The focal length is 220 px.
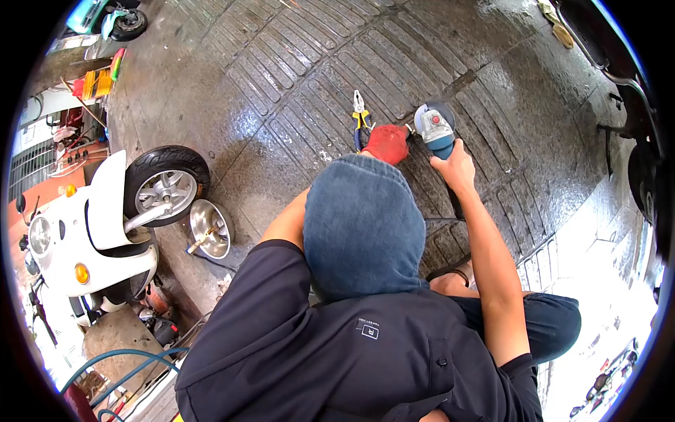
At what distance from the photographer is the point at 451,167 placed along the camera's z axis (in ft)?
1.33

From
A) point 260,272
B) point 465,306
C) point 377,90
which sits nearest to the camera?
point 260,272

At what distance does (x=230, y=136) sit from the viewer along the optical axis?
0.68m

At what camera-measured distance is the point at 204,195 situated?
29.53 inches

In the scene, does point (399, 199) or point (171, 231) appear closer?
point (399, 199)

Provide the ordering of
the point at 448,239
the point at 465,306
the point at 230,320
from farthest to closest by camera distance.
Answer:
the point at 448,239, the point at 465,306, the point at 230,320

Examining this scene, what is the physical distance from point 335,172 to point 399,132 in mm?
291

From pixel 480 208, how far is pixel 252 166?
682mm

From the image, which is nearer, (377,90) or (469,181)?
(469,181)

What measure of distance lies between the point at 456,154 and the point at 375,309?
35.8 cm

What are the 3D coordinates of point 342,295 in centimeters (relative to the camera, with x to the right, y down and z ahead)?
(0.2, 11.2, 27.1)

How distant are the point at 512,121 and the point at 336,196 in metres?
0.59

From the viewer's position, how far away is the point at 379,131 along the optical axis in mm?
448

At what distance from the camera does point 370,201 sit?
185mm

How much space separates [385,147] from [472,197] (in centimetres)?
20.2

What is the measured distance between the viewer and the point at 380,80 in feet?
1.67

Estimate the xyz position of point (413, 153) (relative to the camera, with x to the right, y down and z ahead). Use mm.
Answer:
(200, -156, 553)

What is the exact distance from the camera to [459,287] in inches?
19.96

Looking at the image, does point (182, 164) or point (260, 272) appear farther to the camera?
point (182, 164)

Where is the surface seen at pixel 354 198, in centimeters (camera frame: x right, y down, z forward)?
(1.2, -1.1, 18.9)

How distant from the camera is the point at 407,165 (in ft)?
1.85

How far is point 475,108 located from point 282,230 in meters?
0.57

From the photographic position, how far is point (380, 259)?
206mm
